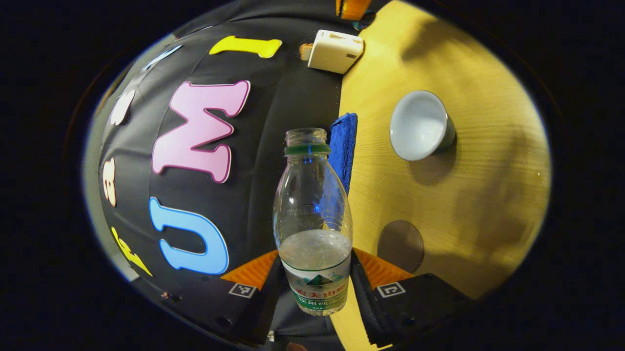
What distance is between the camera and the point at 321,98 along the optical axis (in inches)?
17.71

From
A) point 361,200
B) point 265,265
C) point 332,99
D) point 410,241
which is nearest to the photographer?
point 265,265

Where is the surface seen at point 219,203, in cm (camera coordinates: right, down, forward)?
(-25.3, 7.9, 37.1)

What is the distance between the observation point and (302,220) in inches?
3.37

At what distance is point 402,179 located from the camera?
191mm

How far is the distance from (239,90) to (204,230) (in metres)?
0.480

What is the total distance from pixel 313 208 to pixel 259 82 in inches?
19.16

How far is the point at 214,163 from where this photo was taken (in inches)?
13.94

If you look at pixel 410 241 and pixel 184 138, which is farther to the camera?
pixel 184 138

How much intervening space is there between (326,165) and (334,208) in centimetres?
3.0

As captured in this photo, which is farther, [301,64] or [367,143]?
[301,64]

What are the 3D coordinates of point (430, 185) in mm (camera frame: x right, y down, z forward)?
(136, 9, 141)

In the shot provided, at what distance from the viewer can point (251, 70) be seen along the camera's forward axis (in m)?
0.358

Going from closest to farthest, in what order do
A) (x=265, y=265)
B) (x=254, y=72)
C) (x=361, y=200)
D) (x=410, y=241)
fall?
1. (x=265, y=265)
2. (x=410, y=241)
3. (x=361, y=200)
4. (x=254, y=72)

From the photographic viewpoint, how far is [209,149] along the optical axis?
1.139 ft

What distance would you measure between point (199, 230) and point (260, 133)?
1.216 ft

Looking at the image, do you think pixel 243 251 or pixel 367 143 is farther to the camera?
pixel 243 251

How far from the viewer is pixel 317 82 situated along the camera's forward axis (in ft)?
1.439

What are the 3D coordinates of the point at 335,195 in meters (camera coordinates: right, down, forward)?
(0.013, 0.012, 0.090)

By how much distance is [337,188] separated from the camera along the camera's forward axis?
9.2cm

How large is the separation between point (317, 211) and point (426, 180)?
14.8 centimetres

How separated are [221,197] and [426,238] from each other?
1.469ft

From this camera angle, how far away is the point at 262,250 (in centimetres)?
43.0
